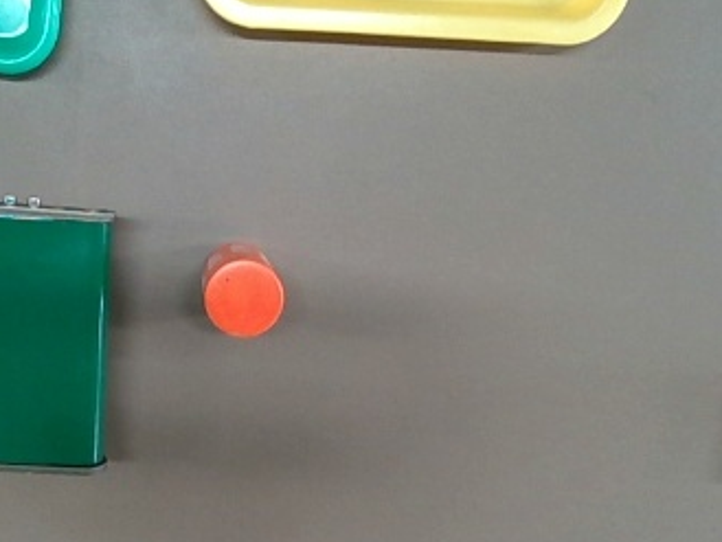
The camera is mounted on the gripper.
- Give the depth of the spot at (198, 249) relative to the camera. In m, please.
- 0.554 m
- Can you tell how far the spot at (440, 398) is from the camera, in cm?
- 60.4 cm
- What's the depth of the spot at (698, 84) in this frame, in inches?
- 23.7 in
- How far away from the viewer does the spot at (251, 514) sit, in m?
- 0.590 m
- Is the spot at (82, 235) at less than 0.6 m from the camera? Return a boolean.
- True
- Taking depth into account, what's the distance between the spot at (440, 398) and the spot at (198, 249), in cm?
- 19.8 cm
